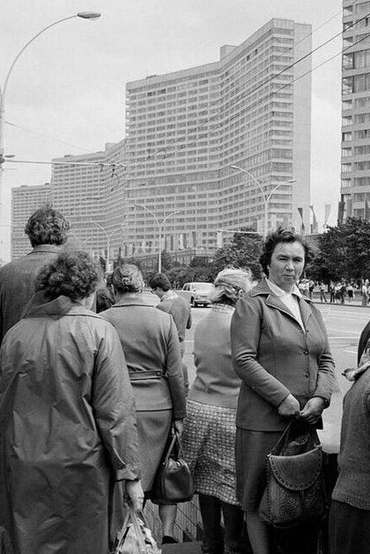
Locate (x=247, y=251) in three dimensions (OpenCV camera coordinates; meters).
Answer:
(6.14, -2.48, 76.42)

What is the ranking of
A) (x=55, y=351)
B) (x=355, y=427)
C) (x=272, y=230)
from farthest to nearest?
1. (x=272, y=230)
2. (x=55, y=351)
3. (x=355, y=427)

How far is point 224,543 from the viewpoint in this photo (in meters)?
4.68

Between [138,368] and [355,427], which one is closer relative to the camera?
[355,427]

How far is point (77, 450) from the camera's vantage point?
3.32 metres

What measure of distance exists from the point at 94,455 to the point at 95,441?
61mm

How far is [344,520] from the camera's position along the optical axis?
2.88 metres

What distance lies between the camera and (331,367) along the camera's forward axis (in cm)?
408

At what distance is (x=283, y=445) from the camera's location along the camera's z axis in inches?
150

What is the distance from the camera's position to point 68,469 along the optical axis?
3.31 metres

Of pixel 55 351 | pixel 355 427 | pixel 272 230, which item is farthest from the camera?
pixel 272 230

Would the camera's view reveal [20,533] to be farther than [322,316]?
No

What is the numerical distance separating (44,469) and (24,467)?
0.29 ft

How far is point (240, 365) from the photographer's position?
3.91 m

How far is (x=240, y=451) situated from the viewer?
3.97 metres

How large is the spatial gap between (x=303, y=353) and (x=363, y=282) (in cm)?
5805

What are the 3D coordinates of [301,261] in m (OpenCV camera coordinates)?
(0.63, -0.09, 4.20)

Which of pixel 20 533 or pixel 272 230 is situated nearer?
pixel 20 533

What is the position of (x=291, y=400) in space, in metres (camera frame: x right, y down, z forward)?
(0.52, 0.60, 3.77)

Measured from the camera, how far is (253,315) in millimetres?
3963

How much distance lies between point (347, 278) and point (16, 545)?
63.8 metres

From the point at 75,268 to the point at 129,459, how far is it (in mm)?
900

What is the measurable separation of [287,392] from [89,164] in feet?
76.7
